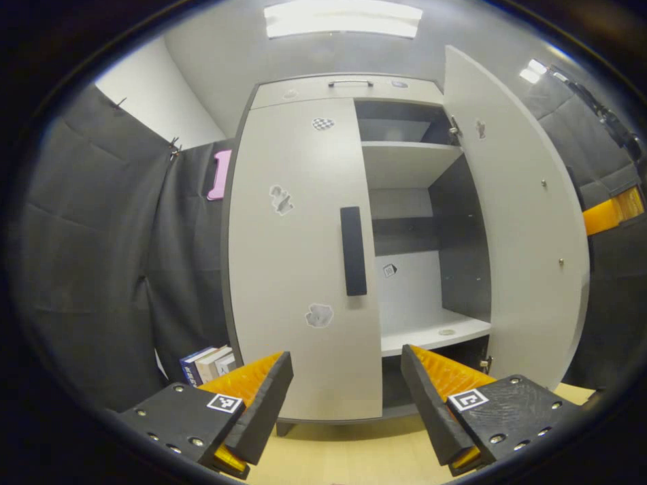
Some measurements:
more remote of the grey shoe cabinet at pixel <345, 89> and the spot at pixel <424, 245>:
spot at pixel <424, 245>
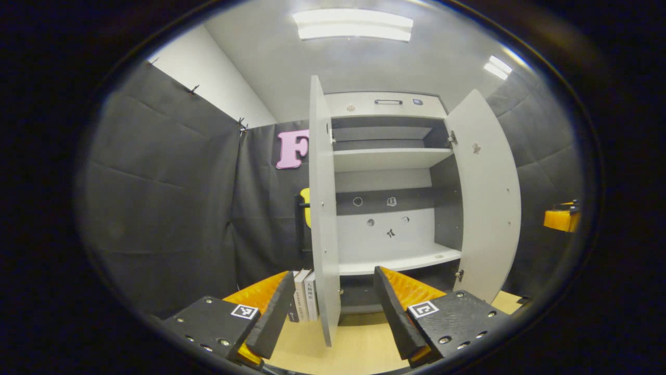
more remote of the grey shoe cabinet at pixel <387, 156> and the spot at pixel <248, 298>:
grey shoe cabinet at pixel <387, 156>
